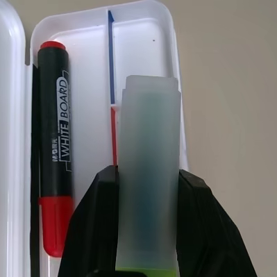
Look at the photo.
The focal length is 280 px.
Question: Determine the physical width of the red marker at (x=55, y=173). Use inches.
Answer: 0.6 inches.

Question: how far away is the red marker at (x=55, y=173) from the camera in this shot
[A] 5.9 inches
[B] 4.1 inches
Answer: A

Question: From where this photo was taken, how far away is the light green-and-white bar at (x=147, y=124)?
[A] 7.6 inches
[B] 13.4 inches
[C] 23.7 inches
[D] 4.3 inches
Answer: D

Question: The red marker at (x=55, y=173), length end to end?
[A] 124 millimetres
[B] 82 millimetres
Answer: A

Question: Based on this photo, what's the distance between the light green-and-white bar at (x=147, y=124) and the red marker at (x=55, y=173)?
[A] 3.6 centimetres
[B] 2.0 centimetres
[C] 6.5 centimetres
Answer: C

